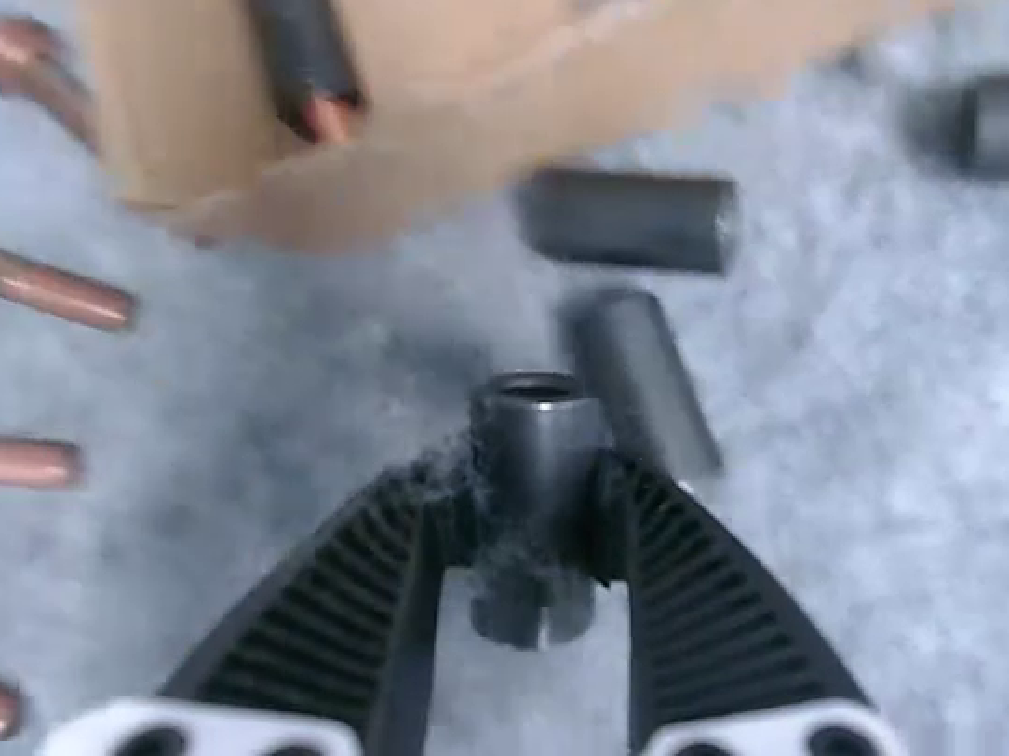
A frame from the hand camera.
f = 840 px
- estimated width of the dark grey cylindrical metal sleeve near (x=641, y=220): 1.6 cm.
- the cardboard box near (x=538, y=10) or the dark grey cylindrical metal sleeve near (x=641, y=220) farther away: The cardboard box.
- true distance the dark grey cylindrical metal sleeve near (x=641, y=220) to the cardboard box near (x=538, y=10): 5.5 cm.
